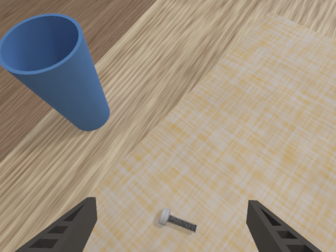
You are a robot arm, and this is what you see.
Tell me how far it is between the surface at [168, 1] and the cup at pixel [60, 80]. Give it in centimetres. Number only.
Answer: 27.2
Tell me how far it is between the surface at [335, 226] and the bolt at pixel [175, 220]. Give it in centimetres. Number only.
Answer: 14.7
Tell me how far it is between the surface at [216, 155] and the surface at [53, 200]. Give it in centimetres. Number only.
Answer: 17.5
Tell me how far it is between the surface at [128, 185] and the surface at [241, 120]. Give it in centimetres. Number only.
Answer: 14.7
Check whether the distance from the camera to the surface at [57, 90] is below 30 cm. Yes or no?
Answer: yes
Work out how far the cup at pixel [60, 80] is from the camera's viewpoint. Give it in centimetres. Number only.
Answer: 17.1
